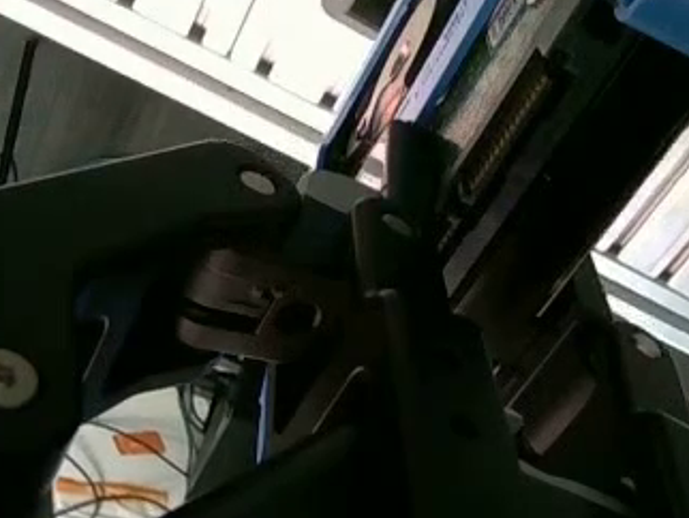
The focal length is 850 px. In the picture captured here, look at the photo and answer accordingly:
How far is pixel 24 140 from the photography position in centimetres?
144.9

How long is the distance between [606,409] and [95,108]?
138.9cm

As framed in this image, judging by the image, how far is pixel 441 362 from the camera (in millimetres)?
93

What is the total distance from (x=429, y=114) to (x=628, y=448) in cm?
8.8

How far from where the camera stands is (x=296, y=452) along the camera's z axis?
8.3 cm

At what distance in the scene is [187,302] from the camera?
0.108 meters

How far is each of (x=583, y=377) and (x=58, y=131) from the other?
1424 millimetres

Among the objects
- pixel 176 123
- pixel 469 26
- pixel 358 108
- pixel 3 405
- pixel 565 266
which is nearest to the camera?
pixel 3 405

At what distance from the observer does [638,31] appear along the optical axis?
0.106m

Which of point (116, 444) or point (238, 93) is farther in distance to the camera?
point (116, 444)

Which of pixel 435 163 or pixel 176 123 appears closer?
pixel 435 163

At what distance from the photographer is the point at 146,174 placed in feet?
0.347

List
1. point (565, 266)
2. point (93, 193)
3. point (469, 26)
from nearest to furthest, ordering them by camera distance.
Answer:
point (93, 193)
point (565, 266)
point (469, 26)

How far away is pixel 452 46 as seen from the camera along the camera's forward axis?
16.9 centimetres

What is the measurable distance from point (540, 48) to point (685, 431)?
0.193 ft

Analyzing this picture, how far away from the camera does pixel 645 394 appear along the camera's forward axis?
11.2 centimetres

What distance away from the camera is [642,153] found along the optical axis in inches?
4.65

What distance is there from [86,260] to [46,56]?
1.387 meters

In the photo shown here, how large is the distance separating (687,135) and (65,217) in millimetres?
448

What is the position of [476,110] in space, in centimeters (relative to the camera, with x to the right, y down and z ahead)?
(2.2, -2.5, 14.2)

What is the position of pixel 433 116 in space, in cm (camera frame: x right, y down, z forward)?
(1.8, -2.9, 17.0)

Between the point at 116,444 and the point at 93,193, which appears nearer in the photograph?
the point at 93,193

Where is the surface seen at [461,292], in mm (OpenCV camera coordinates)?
(19, 5, 133)
